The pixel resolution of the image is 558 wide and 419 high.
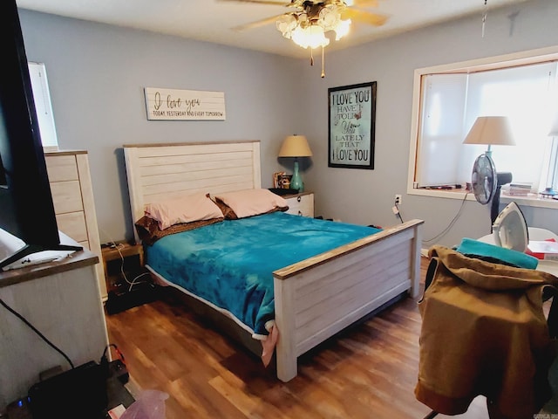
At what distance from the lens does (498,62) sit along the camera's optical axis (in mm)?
3023

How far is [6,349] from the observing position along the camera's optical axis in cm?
110

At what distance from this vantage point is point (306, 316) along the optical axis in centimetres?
198

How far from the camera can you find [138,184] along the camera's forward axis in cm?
320

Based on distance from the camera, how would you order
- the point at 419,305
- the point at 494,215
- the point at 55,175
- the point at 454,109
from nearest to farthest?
the point at 419,305 < the point at 55,175 < the point at 494,215 < the point at 454,109

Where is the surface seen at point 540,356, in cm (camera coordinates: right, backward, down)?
(79, -104, 44)

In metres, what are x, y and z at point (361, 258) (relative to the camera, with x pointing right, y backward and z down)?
(0.55, -2.29, 0.33)

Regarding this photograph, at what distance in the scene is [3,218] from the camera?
1328mm

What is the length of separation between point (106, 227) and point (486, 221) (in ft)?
11.9

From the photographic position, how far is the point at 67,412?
1.02 m

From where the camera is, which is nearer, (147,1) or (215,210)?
(147,1)

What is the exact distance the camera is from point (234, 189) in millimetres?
3934

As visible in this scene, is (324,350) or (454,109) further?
(454,109)

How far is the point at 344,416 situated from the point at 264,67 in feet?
12.4

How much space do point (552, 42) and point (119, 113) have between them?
3708 millimetres

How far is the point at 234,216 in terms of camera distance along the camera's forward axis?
3.42 meters

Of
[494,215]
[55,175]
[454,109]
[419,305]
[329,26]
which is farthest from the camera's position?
[454,109]

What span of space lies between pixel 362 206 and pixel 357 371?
8.20 ft

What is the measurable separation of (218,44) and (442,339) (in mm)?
3610

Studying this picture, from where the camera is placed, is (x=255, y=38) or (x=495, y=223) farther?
(x=255, y=38)

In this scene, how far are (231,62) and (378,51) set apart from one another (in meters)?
1.64

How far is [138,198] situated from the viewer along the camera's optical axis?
3211 millimetres

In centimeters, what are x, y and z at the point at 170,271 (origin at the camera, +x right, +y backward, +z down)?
(-86, -270, 49)
